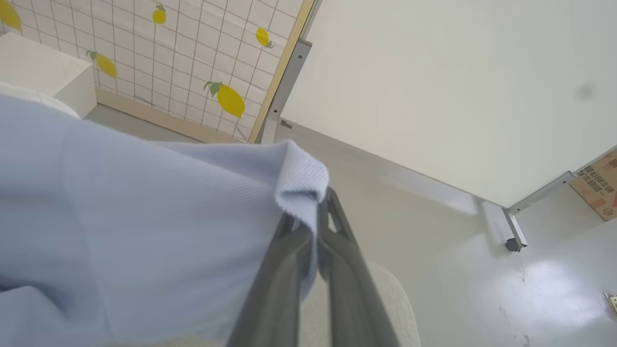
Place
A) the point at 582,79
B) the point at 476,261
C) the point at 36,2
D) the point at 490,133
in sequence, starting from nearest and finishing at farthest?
the point at 36,2
the point at 582,79
the point at 490,133
the point at 476,261

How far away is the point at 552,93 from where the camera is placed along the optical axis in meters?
0.87

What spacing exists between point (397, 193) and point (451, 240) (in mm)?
283

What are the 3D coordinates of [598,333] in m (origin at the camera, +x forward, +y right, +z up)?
(1.171, 1.189, -0.658)

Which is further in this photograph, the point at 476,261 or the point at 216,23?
the point at 476,261

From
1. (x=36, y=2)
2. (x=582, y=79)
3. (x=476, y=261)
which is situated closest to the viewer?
(x=36, y=2)

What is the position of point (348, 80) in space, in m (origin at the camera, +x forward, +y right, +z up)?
(0.907, 0.127, 0.290)

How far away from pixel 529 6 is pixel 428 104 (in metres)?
0.35

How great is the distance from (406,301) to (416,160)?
0.74 metres

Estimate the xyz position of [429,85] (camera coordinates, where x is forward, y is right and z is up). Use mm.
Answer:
(894, 372, 269)

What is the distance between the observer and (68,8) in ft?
2.09

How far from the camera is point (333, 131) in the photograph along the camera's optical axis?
106.7 cm

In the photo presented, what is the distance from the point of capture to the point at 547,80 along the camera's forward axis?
84.3cm

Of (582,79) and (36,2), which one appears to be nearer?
(36,2)

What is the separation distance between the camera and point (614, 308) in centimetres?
131.1

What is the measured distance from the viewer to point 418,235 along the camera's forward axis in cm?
113.0

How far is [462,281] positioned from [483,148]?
48.9cm

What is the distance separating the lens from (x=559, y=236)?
151.3 centimetres

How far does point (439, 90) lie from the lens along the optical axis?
905 mm

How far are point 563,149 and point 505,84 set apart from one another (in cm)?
38.7

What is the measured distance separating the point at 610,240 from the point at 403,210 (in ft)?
5.09

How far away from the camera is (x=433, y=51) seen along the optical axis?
2.680 feet

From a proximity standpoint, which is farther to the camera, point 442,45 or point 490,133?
point 490,133
